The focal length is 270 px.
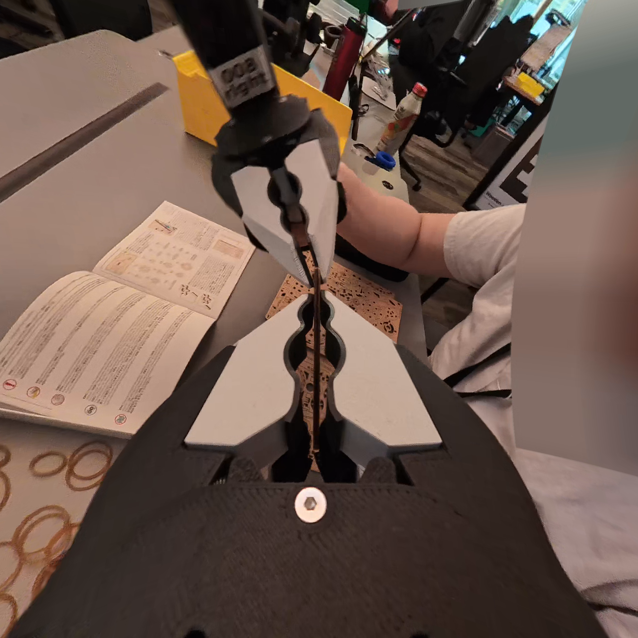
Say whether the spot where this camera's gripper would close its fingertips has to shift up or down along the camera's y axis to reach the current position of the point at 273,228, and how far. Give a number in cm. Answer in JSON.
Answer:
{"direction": "up", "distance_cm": 3.8}

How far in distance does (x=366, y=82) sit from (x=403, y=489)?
1.578 meters

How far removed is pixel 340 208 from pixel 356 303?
239 millimetres

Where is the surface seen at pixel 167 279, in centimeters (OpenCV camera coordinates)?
(-18.2, -4.7, 32.2)

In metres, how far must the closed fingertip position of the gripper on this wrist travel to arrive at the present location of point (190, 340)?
0.185

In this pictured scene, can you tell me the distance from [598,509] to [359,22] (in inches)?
40.78

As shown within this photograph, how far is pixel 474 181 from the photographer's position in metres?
3.194

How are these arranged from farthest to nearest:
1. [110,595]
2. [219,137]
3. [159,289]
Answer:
[159,289], [219,137], [110,595]

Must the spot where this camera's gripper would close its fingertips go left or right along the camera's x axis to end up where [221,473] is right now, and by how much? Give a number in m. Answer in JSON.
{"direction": "left", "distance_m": 0.021}

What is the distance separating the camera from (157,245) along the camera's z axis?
34.3 cm

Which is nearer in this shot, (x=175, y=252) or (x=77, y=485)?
(x=77, y=485)

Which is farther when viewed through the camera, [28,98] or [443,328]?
[443,328]

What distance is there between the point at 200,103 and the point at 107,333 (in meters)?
0.413

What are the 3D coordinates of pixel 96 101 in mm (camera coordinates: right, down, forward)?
(-367, -358, 441)

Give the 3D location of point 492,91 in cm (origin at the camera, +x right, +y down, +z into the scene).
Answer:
(209.5, -274.8, 322.9)

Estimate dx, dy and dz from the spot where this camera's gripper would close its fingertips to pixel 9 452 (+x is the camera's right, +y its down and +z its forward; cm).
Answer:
(-23.4, 11.5, 5.0)

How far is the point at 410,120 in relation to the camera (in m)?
0.787

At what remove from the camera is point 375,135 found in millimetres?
928

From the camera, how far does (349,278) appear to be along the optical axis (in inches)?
17.54

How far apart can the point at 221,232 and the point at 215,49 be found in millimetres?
251

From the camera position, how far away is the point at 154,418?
7.1 cm

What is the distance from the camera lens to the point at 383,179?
70.4 cm

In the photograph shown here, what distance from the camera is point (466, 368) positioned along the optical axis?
1.166 feet

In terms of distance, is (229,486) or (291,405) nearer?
(229,486)

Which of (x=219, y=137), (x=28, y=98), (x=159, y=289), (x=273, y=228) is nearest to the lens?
(x=273, y=228)

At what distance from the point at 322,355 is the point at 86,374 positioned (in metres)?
0.238

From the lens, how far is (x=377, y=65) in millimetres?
1160
